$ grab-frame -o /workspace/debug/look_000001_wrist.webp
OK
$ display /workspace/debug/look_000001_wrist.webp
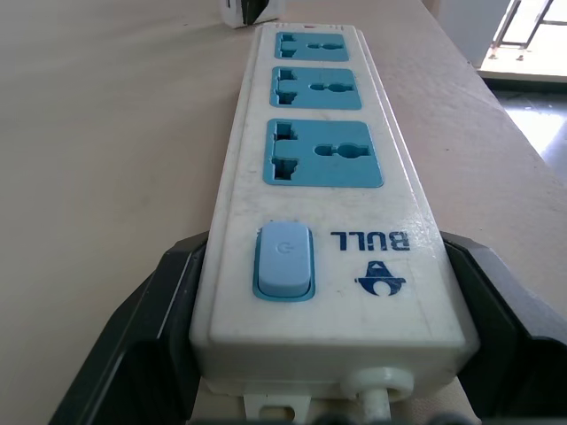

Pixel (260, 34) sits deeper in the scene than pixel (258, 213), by 0.089 metres.
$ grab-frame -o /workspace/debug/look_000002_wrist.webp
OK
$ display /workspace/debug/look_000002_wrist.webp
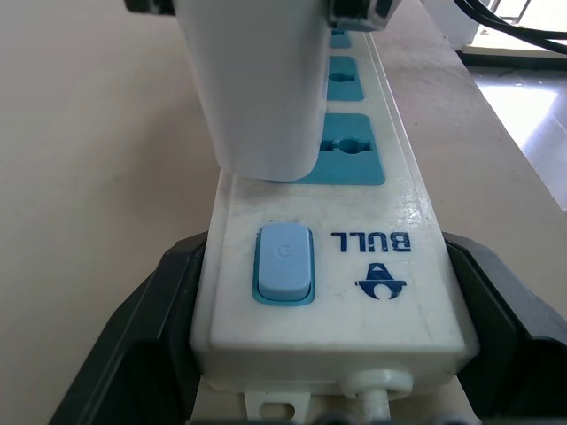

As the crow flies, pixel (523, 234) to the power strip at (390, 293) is 0.087 metres.
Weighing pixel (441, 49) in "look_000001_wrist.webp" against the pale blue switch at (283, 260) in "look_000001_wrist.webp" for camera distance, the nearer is the pale blue switch at (283, 260) in "look_000001_wrist.webp".
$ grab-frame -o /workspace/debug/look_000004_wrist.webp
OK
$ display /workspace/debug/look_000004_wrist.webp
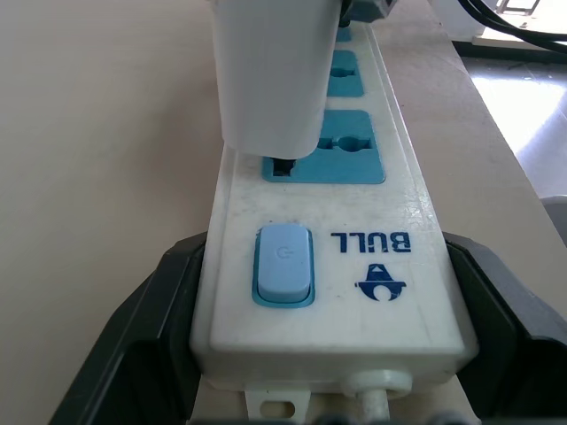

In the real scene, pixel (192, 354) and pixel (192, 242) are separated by 0.027 metres, point to point.
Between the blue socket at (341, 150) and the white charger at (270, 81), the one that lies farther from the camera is the blue socket.
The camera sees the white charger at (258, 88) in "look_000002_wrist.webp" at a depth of 0.065 metres.
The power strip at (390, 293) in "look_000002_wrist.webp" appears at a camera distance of 0.075 metres.
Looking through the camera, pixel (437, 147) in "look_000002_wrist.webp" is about 0.162 metres away.
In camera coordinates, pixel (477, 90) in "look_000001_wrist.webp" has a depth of 0.216 metres.
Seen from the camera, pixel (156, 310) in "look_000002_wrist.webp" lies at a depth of 0.065 metres.
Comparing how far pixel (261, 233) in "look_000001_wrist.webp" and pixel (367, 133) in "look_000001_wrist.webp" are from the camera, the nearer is pixel (261, 233) in "look_000001_wrist.webp".
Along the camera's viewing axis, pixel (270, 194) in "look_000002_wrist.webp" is 0.092 metres out.
